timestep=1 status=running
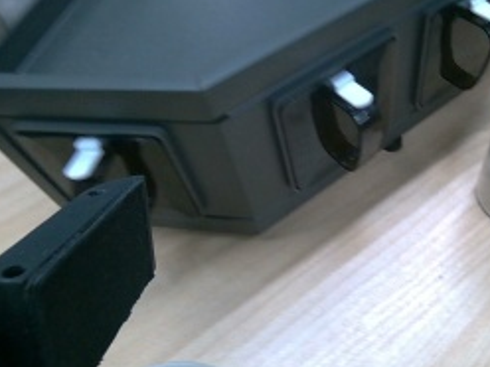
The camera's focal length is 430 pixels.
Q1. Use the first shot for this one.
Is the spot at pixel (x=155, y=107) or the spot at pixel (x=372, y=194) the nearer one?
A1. the spot at pixel (x=155, y=107)

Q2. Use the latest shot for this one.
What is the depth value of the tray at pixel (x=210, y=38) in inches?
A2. about 10.4 inches

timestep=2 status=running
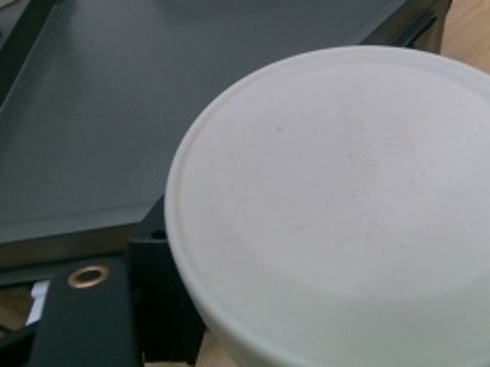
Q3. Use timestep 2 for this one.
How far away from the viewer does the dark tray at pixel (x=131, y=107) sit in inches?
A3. about 10.2 inches

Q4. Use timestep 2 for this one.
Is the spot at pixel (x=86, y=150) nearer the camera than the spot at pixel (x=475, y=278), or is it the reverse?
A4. the spot at pixel (x=475, y=278)

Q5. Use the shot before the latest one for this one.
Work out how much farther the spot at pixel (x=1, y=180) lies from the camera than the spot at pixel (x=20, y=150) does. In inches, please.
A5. about 5.1 inches

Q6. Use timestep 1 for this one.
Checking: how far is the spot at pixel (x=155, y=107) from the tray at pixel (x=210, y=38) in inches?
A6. about 3.3 inches

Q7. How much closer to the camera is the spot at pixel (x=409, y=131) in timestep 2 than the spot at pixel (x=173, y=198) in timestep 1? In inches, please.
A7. 7.0 inches

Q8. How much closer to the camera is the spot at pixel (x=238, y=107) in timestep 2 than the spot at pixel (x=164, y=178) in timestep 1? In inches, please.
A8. 5.9 inches

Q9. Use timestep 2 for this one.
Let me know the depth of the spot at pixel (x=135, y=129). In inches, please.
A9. about 9.7 inches

